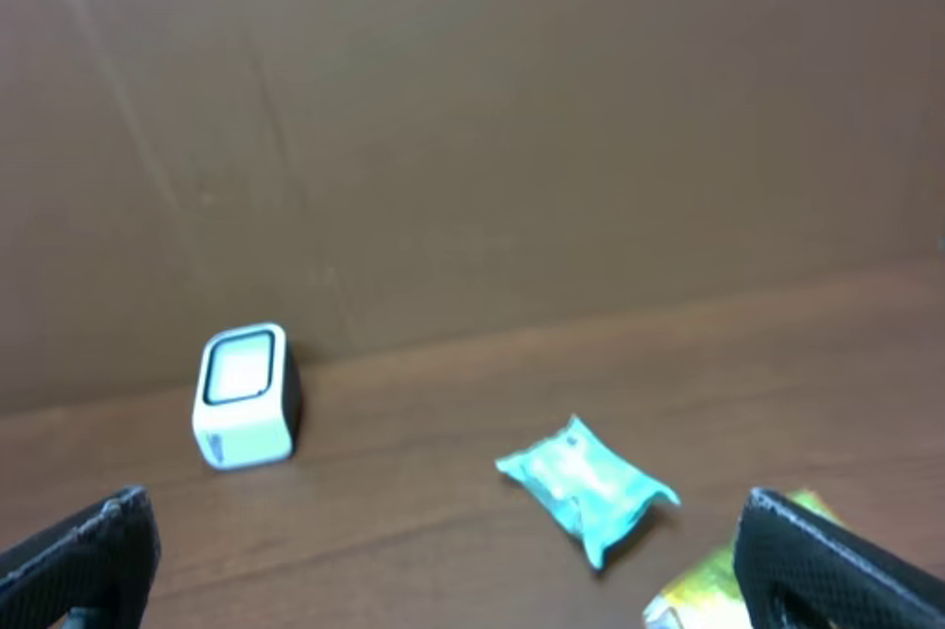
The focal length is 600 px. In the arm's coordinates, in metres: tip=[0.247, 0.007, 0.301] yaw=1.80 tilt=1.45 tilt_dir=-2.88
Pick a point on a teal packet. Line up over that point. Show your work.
Teal packet: pixel (589, 487)
Spot straight below the gripper: below the picture
Error right in the picture: about 0.047 m
Error up in the picture: about 0.246 m
Picture right, in the arm's axes = (cos(yaw), sin(yaw)) = (cos(1.80), sin(1.80)) = (-0.227, 0.974)
Picture up, in the arm's axes = (-sin(yaw), cos(yaw)) = (-0.974, -0.227)
Move = error right * picture right + error up * picture up = 0.047 * (-0.227, 0.974) + 0.246 * (-0.974, -0.227) = (-0.250, -0.010) m
Target = tip + move = (0.247, 0.007) + (-0.250, -0.010) = (-0.003, -0.003) m
Length of the move = sqrt((-0.250)^2 + (-0.010)^2) = 0.250 m
Lined up to begin with (within 0.02 m)? 0.250 >= 0.02, so no
